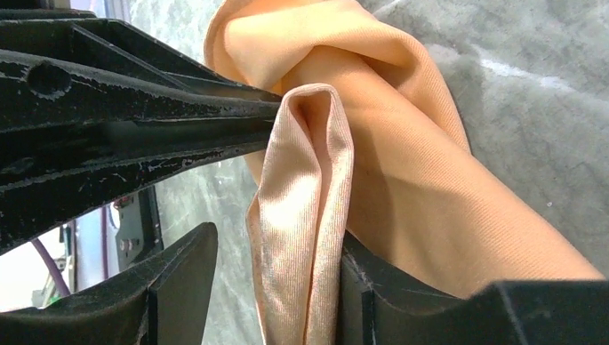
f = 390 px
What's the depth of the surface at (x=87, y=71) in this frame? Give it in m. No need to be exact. 0.10 m.
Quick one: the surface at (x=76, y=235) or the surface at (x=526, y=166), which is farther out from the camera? The surface at (x=76, y=235).
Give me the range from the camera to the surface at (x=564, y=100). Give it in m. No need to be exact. 0.10 m.
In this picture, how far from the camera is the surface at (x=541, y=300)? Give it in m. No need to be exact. 0.03 m.
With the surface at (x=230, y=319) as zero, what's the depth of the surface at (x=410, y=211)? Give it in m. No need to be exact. -0.11 m.
